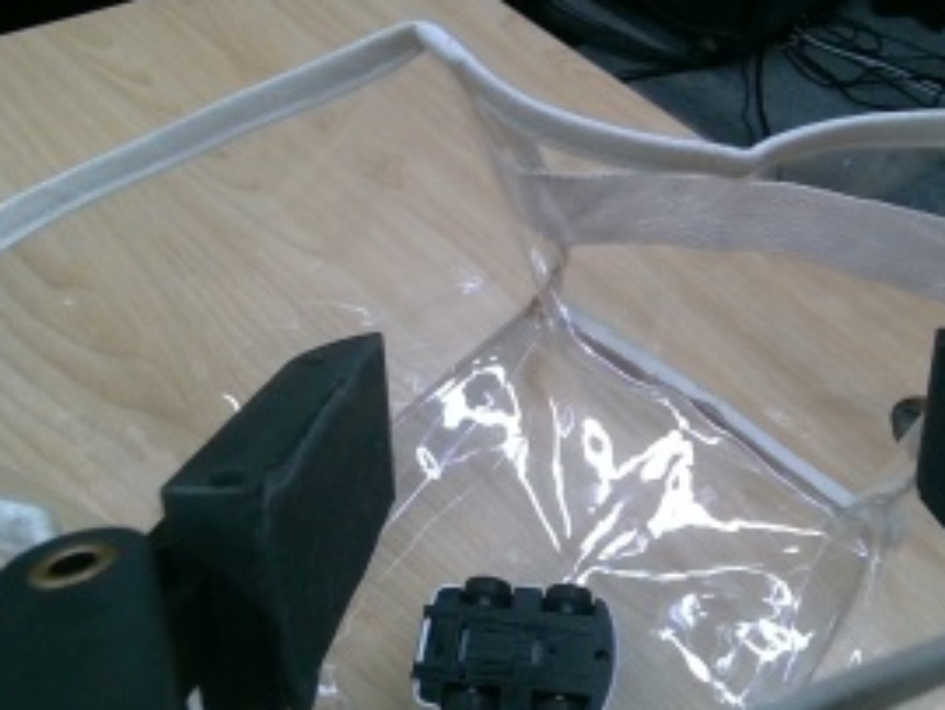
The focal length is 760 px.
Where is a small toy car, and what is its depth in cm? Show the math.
Position in the image: (516, 652)
Edges: (420, 645), (615, 662)
Size in pixels = sqrt((615 - 420)^2 + (662 - 645)^2) = 196 px
Actual size ≈ 6.2 cm
Depth = focal length * actual size / size in pixels = 760 * 6.2 / 196 = 24.0 cm
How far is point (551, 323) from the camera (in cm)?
37.7
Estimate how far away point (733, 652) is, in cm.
29.0
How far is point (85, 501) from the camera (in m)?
0.29
